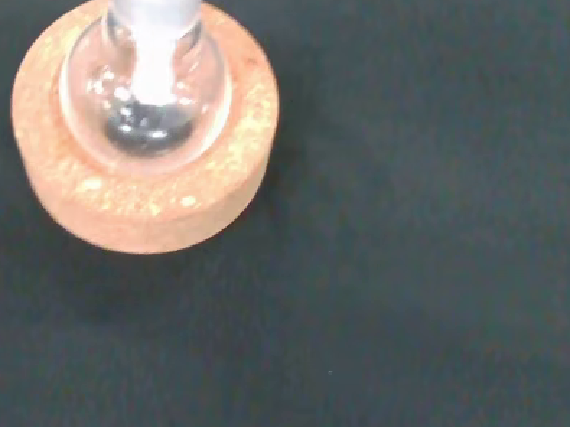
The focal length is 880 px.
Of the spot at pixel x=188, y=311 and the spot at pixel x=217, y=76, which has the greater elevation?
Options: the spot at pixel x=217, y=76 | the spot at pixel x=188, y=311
the spot at pixel x=217, y=76

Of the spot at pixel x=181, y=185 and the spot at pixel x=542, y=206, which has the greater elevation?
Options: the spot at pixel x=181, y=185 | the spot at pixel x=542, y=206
the spot at pixel x=181, y=185

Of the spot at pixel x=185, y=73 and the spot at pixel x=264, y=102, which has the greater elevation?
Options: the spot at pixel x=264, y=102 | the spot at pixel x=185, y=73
the spot at pixel x=185, y=73

